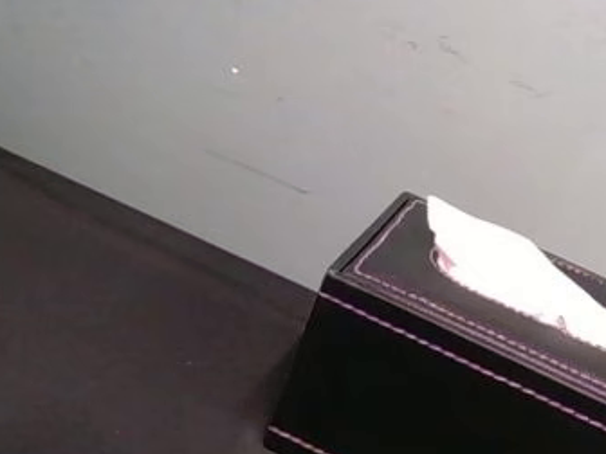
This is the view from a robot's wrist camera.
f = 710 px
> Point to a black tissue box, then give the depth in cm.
(556, 402), 26 cm
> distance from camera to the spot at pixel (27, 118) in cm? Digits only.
82
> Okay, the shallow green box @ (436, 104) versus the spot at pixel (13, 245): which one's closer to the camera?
No shallow green box in view
